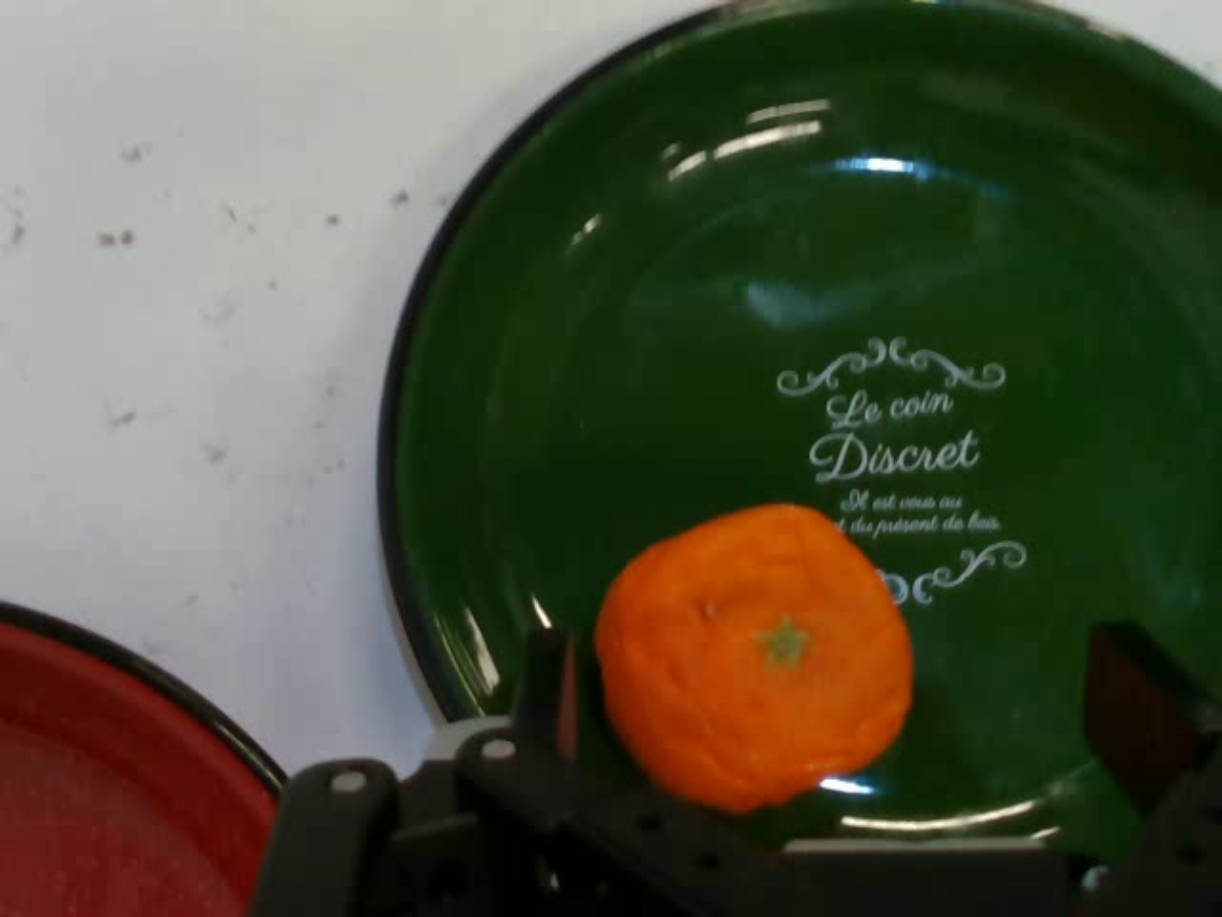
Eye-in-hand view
Operator: I'm wondering whether the orange tangerine-like fruit at pixel (757, 656) is less wide than 3 centimetres.
A. Yes B. No
Robot: B. No
Operator: If you stretched a string from the red plate at pixel (98, 763) straight to the green plate at pixel (573, 381), how long would it be?
A. 13.2 centimetres B. 23.5 centimetres C. 42.0 centimetres D. 7.4 centimetres
Robot: A. 13.2 centimetres
Operator: Distance of the orange tangerine-like fruit at pixel (757, 656) from the lens?
A. 12.5 centimetres B. 62.9 centimetres C. 21.4 centimetres D. 36.7 centimetres
Robot: C. 21.4 centimetres
